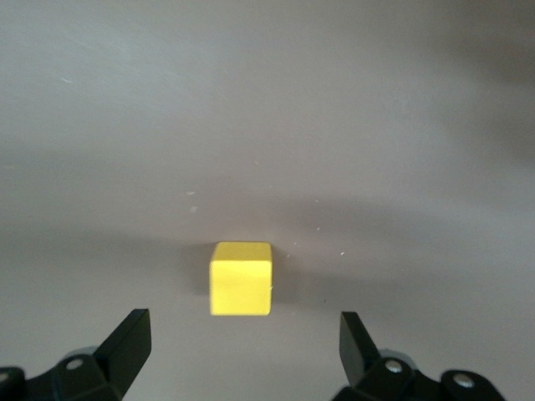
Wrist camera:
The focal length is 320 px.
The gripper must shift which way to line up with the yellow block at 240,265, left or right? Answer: My answer: left.
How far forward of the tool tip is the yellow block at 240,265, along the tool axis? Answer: Around 3.9 inches to go.
